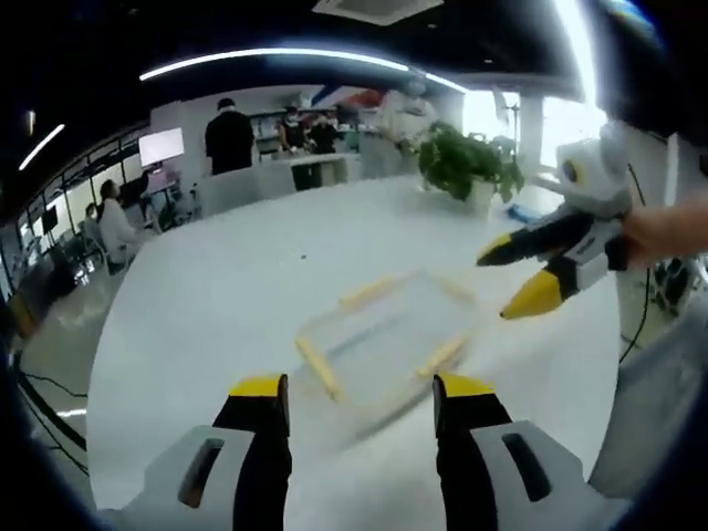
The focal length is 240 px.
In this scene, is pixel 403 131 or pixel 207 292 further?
pixel 403 131

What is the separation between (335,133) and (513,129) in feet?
7.610

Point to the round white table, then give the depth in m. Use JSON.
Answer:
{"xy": [221, 300], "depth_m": 0.352}

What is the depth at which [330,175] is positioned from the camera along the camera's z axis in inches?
105.80

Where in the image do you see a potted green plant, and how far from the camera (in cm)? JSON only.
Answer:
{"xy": [470, 164], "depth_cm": 58.9}

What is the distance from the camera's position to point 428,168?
70.8 centimetres

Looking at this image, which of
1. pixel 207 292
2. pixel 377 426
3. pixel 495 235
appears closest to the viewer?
pixel 377 426

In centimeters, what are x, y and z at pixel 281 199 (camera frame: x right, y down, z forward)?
(-33.5, -28.9, 92.7)

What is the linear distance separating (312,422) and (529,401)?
23.0 cm

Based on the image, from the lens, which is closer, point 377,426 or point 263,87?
point 377,426

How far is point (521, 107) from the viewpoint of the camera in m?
2.813

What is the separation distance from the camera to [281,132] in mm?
2600

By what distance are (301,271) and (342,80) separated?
434.3 centimetres

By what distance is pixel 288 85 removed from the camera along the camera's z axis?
2965 millimetres

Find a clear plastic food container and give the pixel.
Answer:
[389,341]

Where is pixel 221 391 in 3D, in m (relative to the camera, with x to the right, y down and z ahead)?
(-0.159, 0.140, 0.207)

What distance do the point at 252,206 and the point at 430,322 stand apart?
0.857 m

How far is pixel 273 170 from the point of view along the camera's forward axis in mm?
887

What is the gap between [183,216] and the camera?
254.2 centimetres

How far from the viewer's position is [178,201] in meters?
2.442
